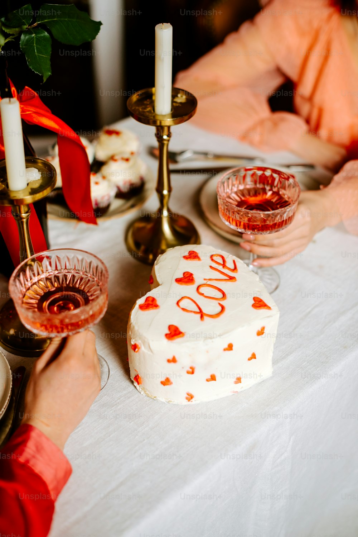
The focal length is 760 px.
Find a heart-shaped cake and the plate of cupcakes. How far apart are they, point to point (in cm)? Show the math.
Heart-shaped cake: pixel (200, 328), depth ≈ 70.3 cm
Plate of cupcakes: pixel (109, 175), depth ≈ 92.9 cm
Offset in the image plane ≈ 20.0 cm
Depth offset = 92.9 - 70.3 = 22.6 cm
Distance = sqrt(offset in the image plane^2 + depth offset^2) = sqrt(20.0^2 + 22.6^2) = 30.2 cm
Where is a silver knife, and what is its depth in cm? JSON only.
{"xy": [223, 169], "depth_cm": 100.1}
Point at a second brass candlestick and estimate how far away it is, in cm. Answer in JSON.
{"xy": [163, 221], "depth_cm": 87.3}
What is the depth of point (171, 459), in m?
0.69
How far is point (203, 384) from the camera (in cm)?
71.8
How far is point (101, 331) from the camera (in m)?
0.79
